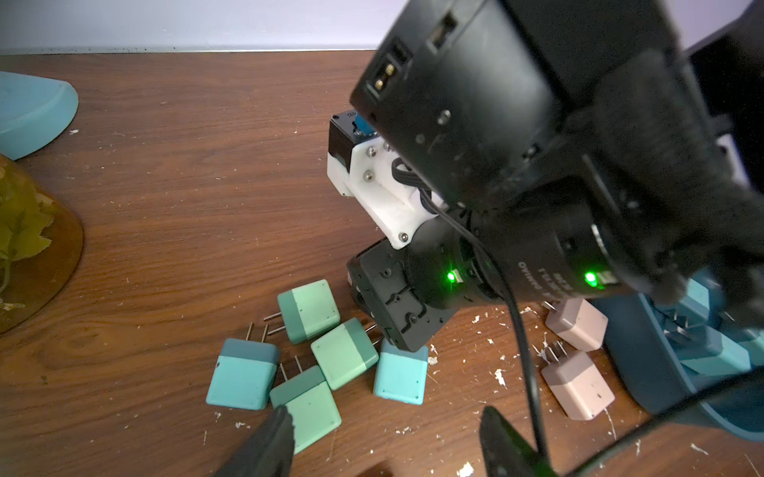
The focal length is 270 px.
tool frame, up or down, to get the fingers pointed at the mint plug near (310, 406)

down

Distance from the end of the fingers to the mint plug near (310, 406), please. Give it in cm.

13.0

